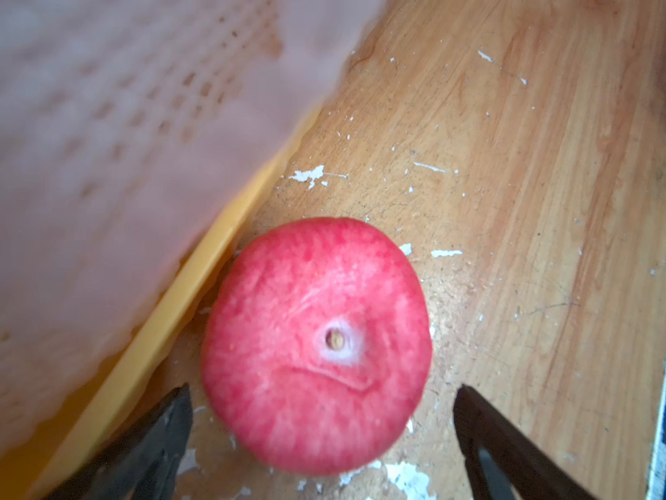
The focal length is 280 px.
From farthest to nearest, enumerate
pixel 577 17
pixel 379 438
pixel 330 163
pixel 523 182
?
pixel 577 17
pixel 523 182
pixel 330 163
pixel 379 438

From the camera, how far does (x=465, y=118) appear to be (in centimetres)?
18.9

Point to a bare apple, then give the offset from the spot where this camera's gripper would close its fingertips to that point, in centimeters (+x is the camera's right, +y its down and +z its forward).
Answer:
(314, 346), offset (-0.1, -2.3, -2.0)

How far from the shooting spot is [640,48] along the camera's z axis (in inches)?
9.69

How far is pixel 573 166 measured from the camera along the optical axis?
0.652 ft

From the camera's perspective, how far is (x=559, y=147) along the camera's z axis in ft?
0.657

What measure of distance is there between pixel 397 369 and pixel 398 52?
195 mm

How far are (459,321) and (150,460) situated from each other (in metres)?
0.144

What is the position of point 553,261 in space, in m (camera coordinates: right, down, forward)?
(0.135, 0.006, 0.178)

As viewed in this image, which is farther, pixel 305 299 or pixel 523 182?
pixel 523 182

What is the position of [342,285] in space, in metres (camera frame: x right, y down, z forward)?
(0.002, 0.009, 0.077)

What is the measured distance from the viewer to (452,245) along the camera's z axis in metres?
0.166

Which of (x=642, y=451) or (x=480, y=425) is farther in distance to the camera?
(x=642, y=451)

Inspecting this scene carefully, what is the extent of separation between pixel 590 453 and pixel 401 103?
21.1 centimetres

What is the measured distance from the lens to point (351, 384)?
7.5cm

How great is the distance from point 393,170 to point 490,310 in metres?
0.092

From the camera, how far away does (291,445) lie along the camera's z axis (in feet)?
0.220

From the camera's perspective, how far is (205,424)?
12.1 cm
